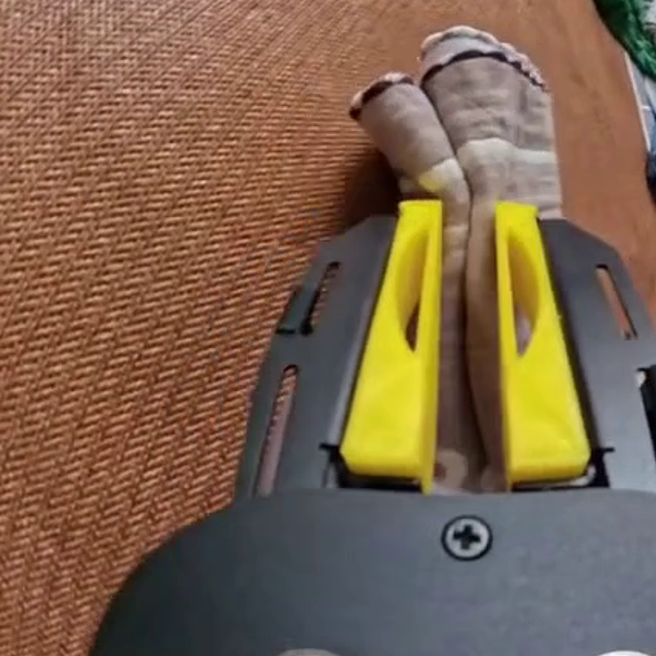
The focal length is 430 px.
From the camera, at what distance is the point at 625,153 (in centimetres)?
68.7

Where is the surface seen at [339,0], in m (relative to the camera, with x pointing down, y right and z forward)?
(-0.257, -0.008, 0.288)

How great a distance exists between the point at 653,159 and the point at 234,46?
0.98m

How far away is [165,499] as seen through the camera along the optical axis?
0.757 ft

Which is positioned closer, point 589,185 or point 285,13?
point 285,13

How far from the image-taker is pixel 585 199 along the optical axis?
55.6 cm

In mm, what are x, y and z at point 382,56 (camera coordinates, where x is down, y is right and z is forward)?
(-226, 35, 317)

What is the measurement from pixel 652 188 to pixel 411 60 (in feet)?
2.71

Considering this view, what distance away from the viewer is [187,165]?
23.4 cm

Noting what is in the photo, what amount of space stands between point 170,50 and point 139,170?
0.07 meters

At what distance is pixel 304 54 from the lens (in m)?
0.27

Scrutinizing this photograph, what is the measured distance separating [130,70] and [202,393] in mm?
178

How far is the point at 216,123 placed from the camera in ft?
0.79

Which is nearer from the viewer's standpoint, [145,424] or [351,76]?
[145,424]

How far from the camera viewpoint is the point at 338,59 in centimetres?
29.0

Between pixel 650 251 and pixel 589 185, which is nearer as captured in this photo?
pixel 589 185

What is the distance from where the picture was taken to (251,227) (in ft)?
0.85

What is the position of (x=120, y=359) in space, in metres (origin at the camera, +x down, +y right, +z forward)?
(0.020, -0.106, 0.221)

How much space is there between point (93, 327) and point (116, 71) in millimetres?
133

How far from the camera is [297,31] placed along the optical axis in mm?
268

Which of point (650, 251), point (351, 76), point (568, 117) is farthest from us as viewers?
point (650, 251)

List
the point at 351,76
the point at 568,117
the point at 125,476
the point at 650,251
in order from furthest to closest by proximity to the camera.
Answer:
the point at 650,251
the point at 568,117
the point at 351,76
the point at 125,476
